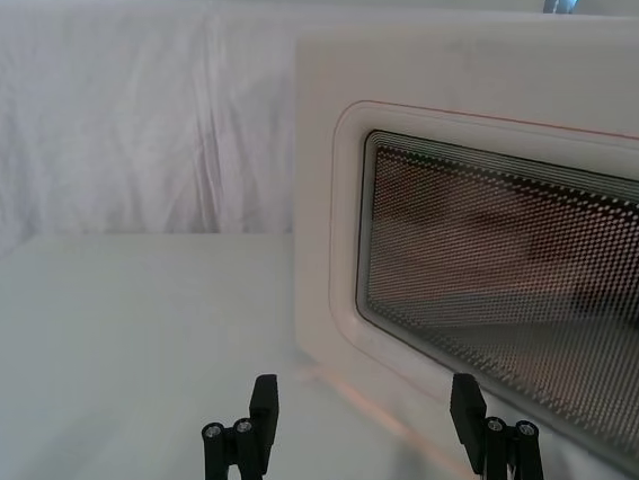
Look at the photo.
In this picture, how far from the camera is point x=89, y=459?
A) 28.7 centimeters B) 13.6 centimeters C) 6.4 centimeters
A
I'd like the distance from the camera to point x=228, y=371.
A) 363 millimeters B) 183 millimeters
A
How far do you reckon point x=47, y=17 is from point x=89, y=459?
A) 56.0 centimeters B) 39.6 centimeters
A
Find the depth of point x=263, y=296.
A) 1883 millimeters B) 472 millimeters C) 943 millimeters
B
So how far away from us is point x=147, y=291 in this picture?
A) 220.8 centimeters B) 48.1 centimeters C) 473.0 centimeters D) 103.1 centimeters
B
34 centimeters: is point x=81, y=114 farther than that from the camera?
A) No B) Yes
B
